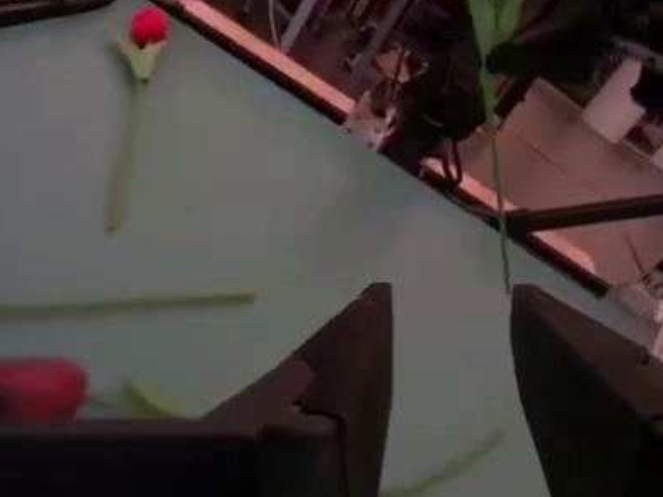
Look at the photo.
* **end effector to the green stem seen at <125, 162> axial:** 0.31 m
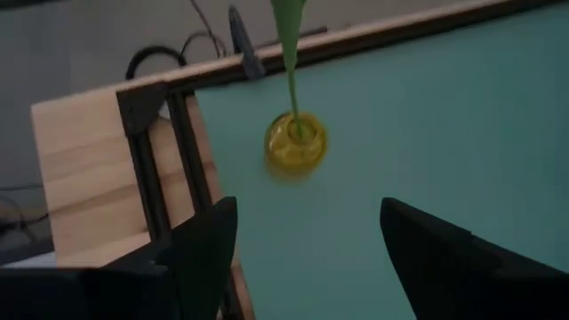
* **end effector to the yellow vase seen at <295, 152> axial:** 0.17 m
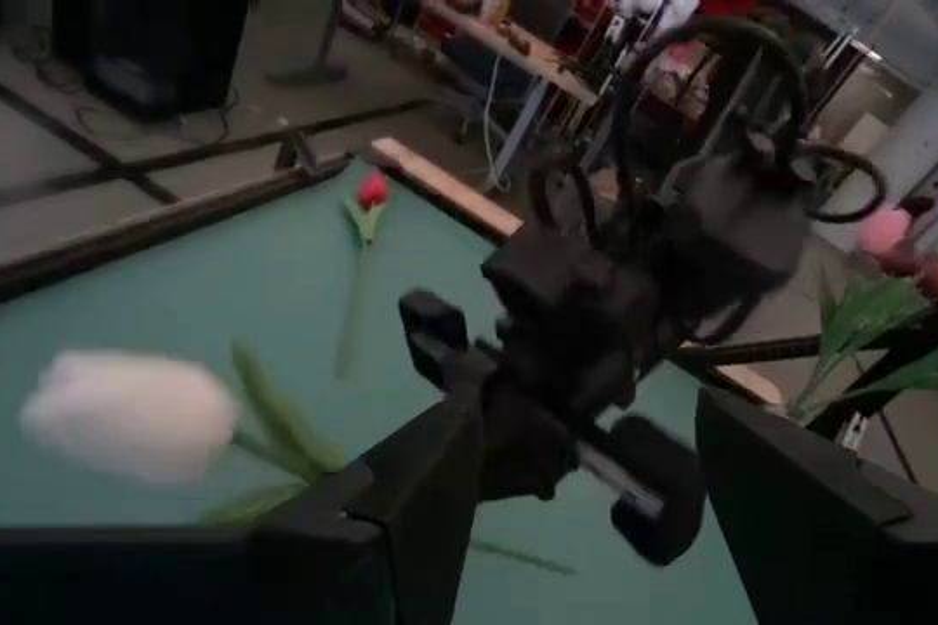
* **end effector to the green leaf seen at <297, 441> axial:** 0.26 m
